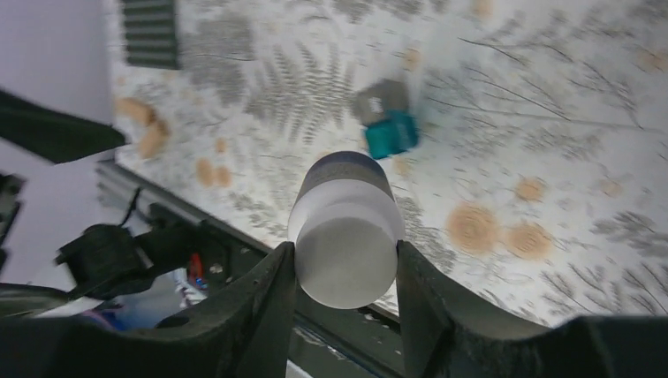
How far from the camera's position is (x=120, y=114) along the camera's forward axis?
2.087 ft

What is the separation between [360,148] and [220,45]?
0.222 meters

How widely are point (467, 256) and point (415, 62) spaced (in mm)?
161

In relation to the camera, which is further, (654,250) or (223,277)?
(223,277)

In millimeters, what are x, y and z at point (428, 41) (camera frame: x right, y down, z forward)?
(73, -112, 292)

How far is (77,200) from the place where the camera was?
73.4 centimetres

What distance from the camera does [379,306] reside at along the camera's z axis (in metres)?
0.372

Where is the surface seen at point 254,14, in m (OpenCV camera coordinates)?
(-0.082, -0.181, 0.403)

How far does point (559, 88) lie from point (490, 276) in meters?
0.146

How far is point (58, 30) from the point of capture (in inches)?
25.08

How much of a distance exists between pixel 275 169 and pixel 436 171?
19.0 centimetres

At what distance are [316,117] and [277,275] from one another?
0.286m

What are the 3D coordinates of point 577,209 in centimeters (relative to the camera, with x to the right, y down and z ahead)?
(16.4, 1.4, 24.8)

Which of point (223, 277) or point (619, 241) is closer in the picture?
point (619, 241)

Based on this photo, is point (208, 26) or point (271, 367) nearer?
point (271, 367)

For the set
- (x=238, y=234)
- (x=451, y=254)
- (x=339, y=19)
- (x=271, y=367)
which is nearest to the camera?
(x=271, y=367)

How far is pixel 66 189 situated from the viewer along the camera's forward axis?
714mm

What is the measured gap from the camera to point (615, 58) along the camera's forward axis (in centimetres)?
22.2

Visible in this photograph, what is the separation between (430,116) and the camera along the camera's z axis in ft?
0.992

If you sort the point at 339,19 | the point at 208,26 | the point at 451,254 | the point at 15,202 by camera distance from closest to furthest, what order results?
the point at 15,202 < the point at 451,254 < the point at 339,19 < the point at 208,26

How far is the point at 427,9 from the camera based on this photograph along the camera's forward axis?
28.8 cm

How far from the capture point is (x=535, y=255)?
0.888ft

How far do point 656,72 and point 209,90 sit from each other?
1.406ft
